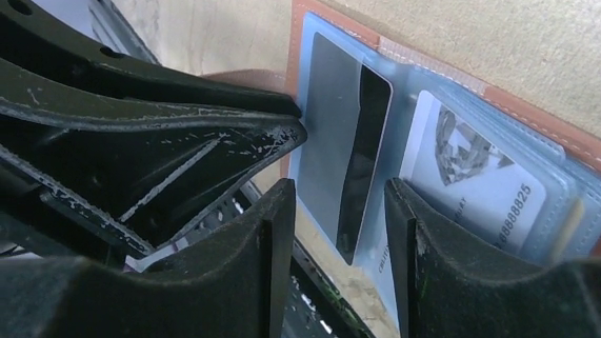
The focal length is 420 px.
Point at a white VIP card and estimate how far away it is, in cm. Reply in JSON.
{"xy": [464, 176], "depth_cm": 11.7}
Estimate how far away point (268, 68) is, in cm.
22.1
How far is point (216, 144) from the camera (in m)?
0.164
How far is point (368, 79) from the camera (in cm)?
14.1
